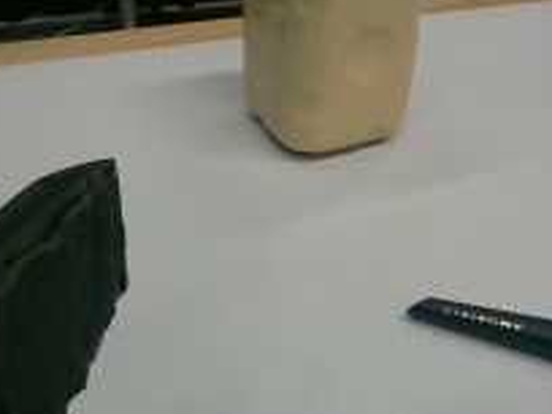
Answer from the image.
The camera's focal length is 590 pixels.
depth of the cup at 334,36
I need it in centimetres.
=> 29.2 centimetres
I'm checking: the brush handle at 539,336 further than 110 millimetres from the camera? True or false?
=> true
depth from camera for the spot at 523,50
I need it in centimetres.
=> 49.1 centimetres
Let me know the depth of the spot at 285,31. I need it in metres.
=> 0.298 metres
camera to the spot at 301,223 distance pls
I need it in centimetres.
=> 29.9 centimetres
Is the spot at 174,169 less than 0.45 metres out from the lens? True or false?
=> true
